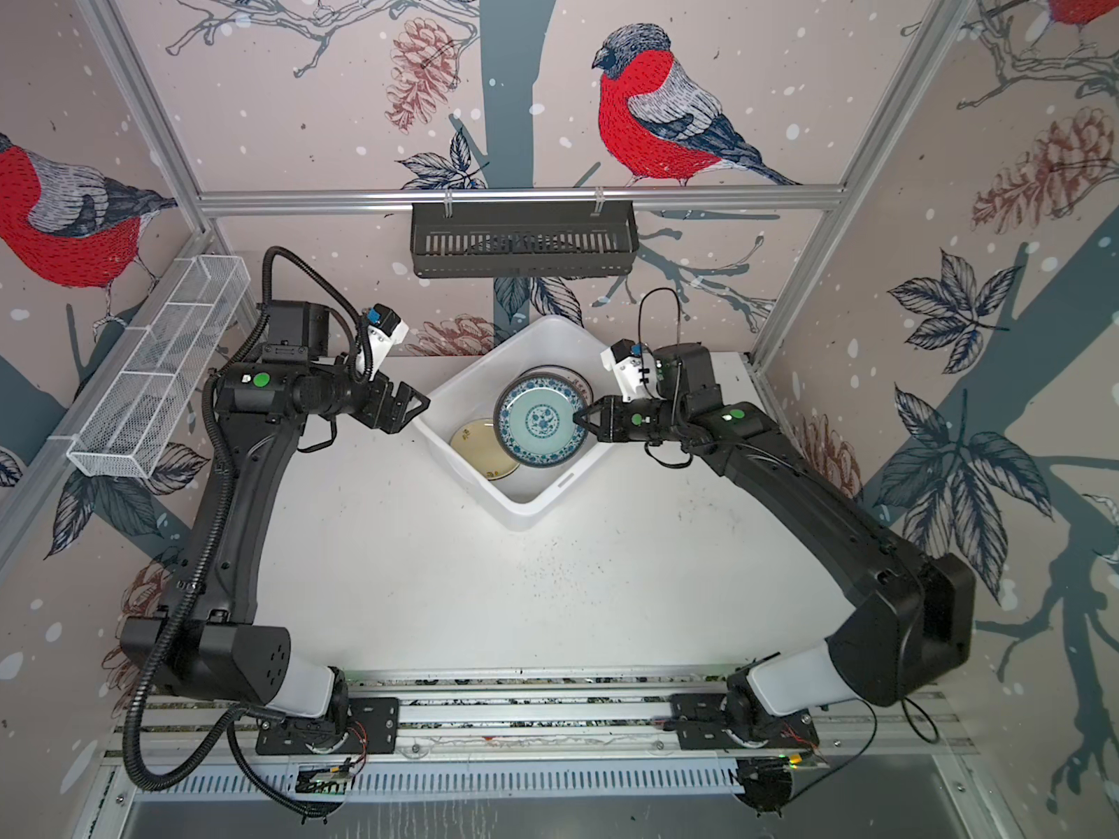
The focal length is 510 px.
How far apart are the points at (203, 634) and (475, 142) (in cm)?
84.4
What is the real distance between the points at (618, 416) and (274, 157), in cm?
75.5
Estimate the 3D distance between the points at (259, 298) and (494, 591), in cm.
81.0
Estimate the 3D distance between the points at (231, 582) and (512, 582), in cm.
55.9
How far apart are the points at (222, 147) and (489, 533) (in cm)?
84.0
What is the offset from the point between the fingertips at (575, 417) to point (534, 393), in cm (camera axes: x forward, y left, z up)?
1.0, 6.3, 3.9
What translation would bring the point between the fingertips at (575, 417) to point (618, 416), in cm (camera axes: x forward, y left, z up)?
-9.4, -4.5, 0.4
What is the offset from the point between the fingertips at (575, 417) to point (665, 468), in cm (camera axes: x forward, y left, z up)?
-10.6, -10.5, -6.7
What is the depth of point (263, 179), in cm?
93.9
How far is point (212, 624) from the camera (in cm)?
39.6
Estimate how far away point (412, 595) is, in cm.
89.5
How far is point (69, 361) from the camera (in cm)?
70.0
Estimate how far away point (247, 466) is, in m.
0.455
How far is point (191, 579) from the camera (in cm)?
41.2
